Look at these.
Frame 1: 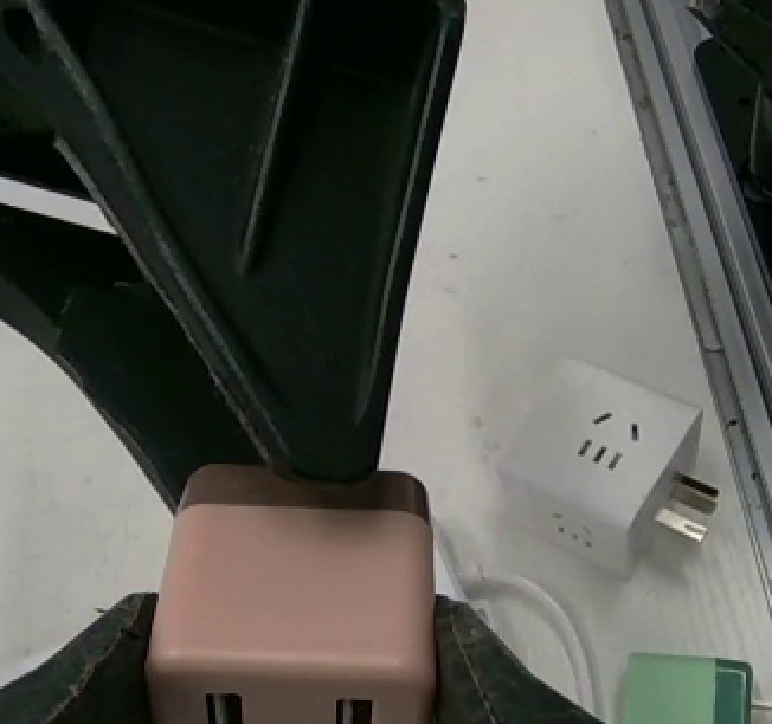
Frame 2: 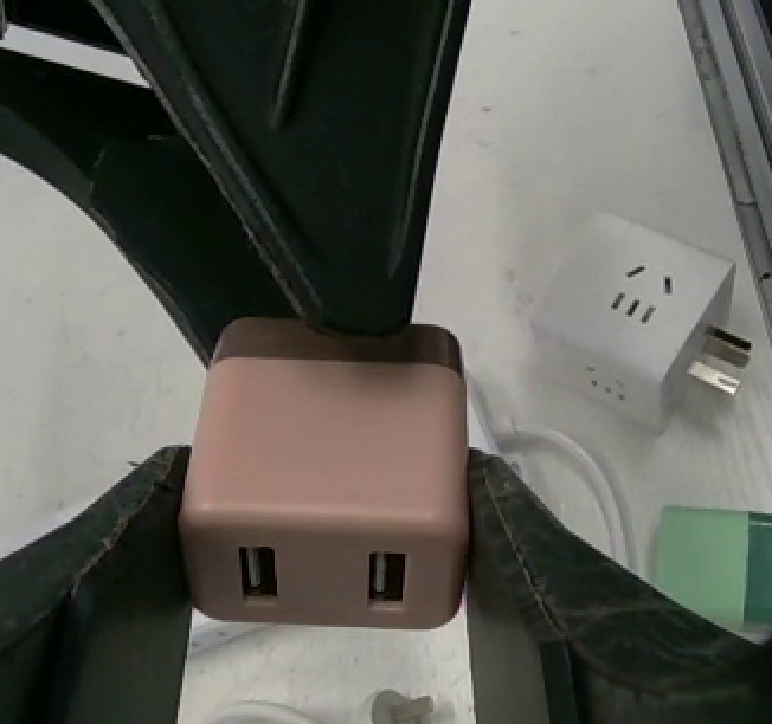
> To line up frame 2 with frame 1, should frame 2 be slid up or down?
Down.
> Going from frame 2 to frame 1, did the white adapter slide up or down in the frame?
Down.
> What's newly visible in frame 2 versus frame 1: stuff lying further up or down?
Down.
